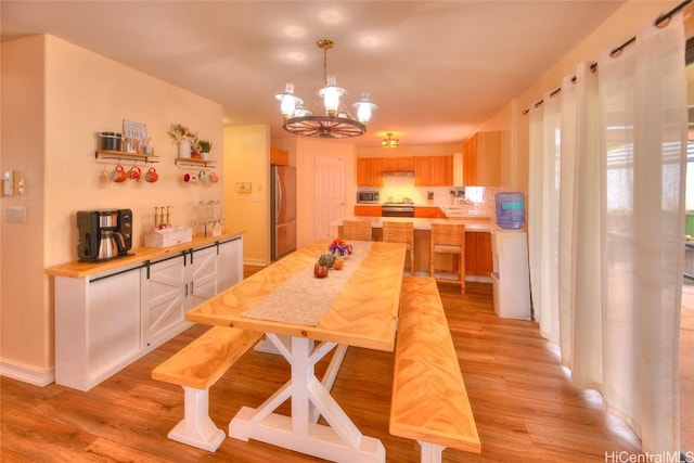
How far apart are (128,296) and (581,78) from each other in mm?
3614

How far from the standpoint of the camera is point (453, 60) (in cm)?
258

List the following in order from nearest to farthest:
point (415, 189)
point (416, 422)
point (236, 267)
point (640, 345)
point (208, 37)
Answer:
point (416, 422) < point (640, 345) < point (208, 37) < point (236, 267) < point (415, 189)

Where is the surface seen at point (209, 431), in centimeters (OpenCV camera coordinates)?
(-76, 110, 168)

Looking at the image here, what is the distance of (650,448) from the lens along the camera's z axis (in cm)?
151

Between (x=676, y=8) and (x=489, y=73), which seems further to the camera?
(x=489, y=73)

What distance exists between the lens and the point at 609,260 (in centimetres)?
177

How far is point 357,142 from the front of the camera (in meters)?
6.86

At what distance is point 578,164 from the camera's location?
2.02 m

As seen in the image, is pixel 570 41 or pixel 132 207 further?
pixel 132 207

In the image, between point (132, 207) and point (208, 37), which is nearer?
point (208, 37)

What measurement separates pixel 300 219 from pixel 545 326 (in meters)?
4.91

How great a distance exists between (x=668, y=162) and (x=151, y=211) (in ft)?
12.3

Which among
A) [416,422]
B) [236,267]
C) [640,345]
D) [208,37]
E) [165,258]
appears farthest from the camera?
[236,267]

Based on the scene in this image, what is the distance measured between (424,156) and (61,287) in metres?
6.52

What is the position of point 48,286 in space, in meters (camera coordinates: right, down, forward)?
(-2.12, 0.39, 2.17)

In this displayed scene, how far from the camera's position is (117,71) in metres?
2.61

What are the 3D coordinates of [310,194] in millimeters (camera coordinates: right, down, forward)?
(-799, -811, 6719)

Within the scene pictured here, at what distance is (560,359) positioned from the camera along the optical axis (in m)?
2.47

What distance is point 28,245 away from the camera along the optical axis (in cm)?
219

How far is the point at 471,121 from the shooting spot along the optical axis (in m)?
4.80

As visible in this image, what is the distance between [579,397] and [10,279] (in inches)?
162

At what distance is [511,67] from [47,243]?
3.98 m
